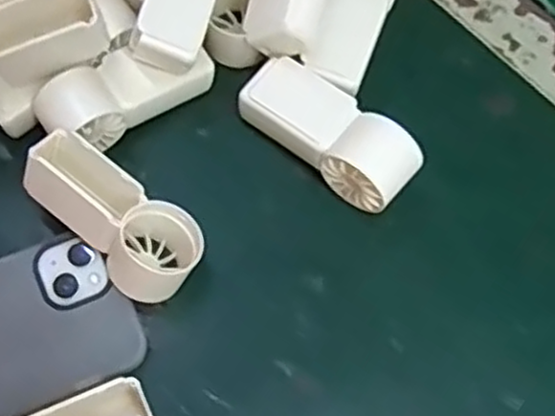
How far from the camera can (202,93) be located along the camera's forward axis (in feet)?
1.32

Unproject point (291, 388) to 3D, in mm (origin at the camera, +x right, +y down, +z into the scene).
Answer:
(6, 86, 349)

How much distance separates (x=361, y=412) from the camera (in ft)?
1.15

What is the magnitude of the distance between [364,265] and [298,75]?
0.335ft

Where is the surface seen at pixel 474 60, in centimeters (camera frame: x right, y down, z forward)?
(10.6, -8.1, 43.3)

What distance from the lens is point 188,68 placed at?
369 millimetres

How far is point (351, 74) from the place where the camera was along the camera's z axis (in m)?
0.40

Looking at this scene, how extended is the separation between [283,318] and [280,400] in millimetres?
39

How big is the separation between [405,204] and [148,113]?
0.464ft

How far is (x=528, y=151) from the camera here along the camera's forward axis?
415 mm

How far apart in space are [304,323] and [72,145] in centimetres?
14.3

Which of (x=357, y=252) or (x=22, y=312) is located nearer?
(x=22, y=312)

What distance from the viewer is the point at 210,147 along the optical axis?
397 mm

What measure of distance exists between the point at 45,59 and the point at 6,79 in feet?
0.07

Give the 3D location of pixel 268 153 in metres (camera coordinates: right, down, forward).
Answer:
(-0.006, -0.029, 0.398)

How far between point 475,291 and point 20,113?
9.74 inches

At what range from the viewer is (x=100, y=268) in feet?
1.16

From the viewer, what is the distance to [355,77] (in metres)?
0.40

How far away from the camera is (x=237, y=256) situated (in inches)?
14.74
